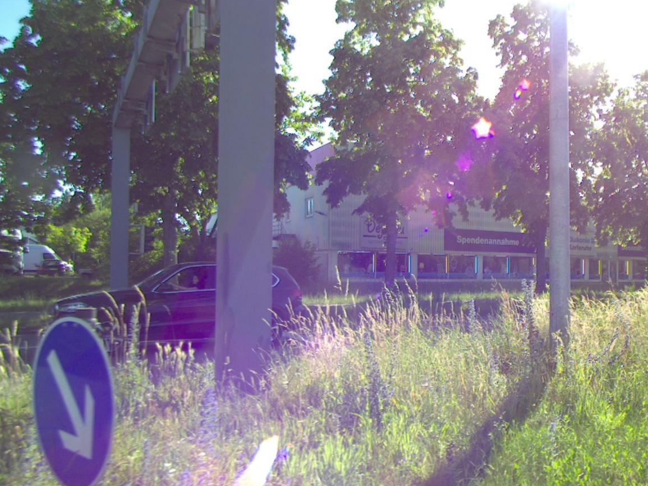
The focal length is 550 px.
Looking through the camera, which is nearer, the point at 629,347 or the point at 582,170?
the point at 629,347

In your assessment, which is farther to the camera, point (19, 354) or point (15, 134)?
point (15, 134)

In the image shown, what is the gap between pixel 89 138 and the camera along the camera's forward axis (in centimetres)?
2061

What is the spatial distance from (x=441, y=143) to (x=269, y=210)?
777 inches

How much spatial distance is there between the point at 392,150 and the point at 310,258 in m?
10.8

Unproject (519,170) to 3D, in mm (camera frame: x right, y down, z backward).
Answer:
(9955, -3550, -27253)

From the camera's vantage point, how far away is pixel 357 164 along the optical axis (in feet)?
83.7

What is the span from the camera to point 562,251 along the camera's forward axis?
20.1ft

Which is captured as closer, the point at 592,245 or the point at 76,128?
the point at 76,128

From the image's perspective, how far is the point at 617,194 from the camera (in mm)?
33984

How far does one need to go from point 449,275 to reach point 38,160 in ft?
83.7

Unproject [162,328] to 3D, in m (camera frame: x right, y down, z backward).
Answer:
(-2.99, 1.55, -10.91)

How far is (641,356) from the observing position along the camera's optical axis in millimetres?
5598

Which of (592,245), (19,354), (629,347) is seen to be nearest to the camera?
(629,347)

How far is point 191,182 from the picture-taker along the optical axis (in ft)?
81.1

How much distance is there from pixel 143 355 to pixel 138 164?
1334cm

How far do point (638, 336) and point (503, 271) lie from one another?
35.1 metres

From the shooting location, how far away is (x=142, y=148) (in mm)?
21388

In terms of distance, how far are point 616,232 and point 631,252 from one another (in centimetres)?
1167

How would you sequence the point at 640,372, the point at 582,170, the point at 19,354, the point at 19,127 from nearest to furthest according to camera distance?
the point at 640,372, the point at 19,354, the point at 19,127, the point at 582,170

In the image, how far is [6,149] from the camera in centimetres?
2587

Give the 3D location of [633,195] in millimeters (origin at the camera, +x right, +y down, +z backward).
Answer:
(20113, -2999, -33812)

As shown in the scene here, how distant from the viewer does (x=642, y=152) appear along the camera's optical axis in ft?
108
